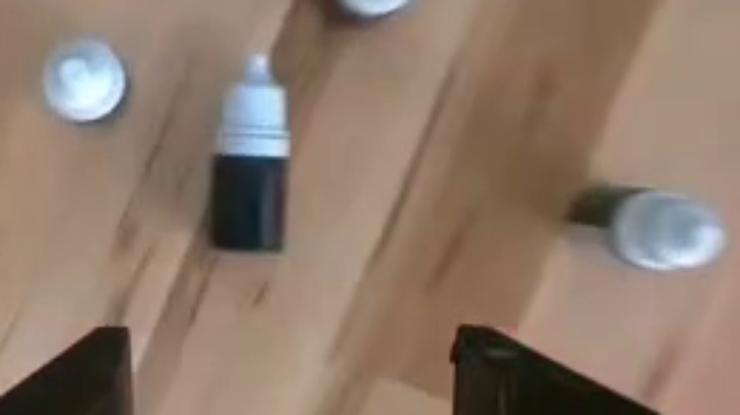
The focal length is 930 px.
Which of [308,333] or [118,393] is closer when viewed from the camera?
[118,393]

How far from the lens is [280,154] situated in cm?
21.9

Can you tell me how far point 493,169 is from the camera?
247 mm

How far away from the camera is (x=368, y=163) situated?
240 mm

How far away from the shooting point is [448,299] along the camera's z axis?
247 millimetres

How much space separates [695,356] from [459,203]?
7.7cm

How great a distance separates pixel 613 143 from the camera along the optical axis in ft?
0.832

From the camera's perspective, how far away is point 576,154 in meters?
0.252

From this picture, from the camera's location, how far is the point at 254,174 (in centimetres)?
21.6

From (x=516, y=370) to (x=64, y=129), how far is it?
162 millimetres

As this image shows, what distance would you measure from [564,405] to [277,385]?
16.0cm

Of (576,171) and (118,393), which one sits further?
(576,171)

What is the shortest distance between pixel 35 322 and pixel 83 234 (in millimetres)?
26

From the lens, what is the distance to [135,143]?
227 mm

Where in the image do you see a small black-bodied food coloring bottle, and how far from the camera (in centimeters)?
(251, 166), 21.5 centimeters

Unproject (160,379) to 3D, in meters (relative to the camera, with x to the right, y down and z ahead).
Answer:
(-0.054, 0.044, 0.232)

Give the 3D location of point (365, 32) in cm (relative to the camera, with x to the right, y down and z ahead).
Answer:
(-0.2, -4.5, 23.8)

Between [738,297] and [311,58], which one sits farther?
[738,297]
